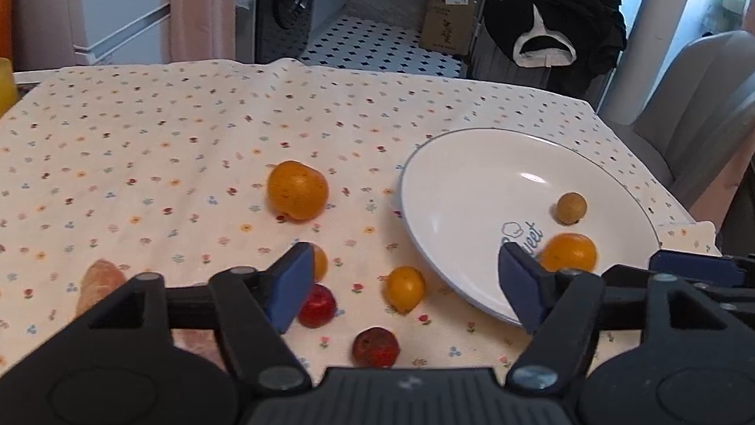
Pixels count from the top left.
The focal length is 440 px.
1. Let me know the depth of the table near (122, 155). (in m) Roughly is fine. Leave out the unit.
0.31
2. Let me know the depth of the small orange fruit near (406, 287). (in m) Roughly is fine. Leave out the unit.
0.25
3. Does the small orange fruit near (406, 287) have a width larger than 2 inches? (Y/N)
N
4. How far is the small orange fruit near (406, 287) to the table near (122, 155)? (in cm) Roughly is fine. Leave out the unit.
26
